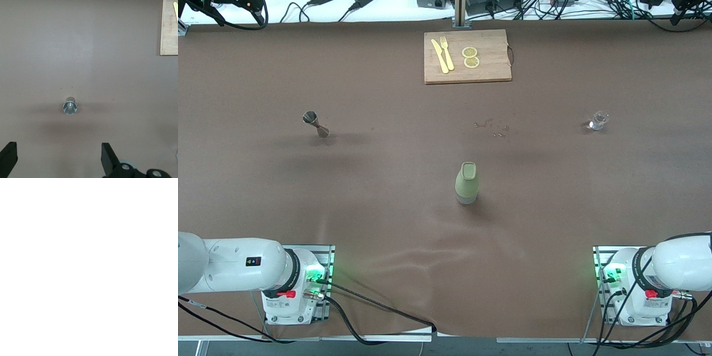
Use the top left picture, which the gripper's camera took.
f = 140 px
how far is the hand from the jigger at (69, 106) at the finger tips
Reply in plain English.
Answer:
The gap from the gripper tips to the jigger at (69, 106) is around 407 mm.
